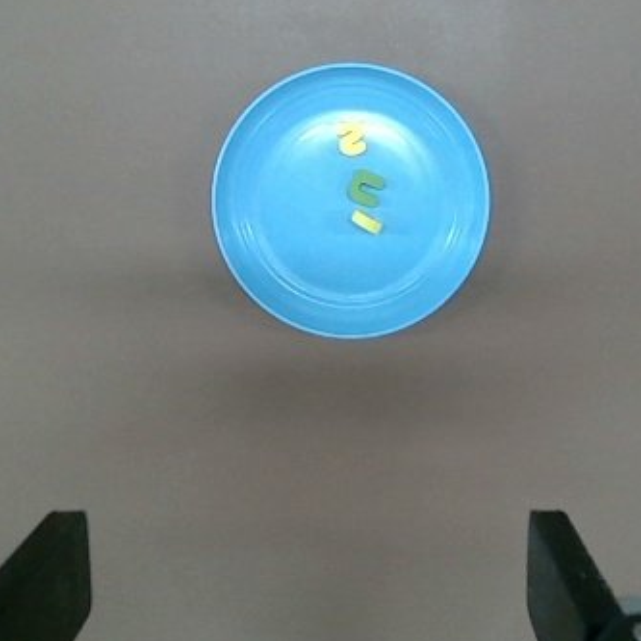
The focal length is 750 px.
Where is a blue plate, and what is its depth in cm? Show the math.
Location: (349, 189)
Edges: (212, 201), (489, 201)
Span in pixels = 489 - 212 = 277 px
Physical span ≈ 19.7 cm
Distance = focal length · physical span / span in pixels = 750 · 19.7 / 277 = 53.3 cm
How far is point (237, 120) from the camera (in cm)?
52.0
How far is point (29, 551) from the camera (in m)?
0.13
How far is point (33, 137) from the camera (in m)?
0.55
